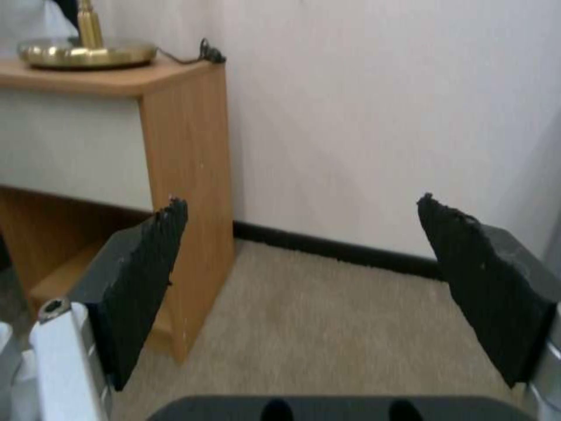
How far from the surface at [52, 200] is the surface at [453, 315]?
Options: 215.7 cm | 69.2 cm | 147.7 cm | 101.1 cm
101.1 cm
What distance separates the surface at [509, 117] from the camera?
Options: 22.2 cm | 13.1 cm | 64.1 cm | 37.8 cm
64.1 cm
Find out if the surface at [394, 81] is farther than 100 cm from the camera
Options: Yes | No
No
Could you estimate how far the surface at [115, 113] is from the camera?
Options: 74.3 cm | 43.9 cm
43.9 cm
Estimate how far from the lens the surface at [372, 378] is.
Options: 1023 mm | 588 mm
588 mm
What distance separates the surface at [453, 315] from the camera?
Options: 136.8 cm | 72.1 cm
72.1 cm
